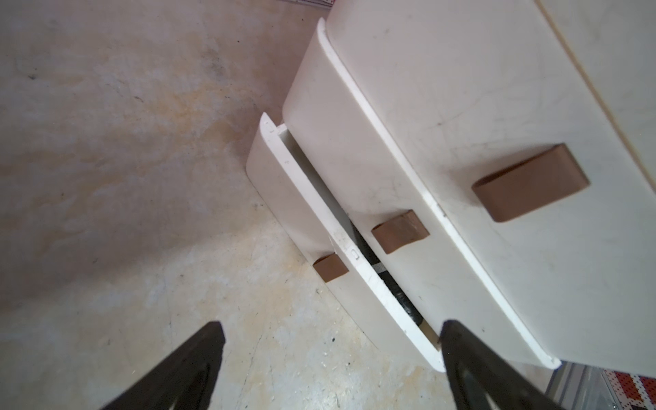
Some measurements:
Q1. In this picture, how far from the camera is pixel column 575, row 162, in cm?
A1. 9.1 cm

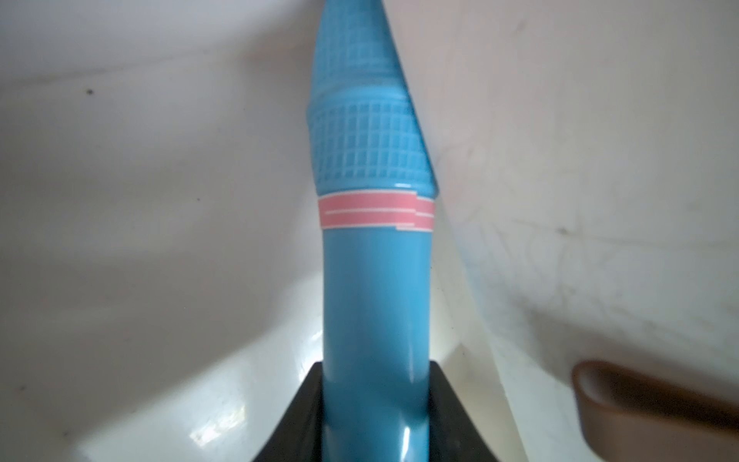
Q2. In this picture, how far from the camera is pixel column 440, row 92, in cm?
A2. 6.0 cm

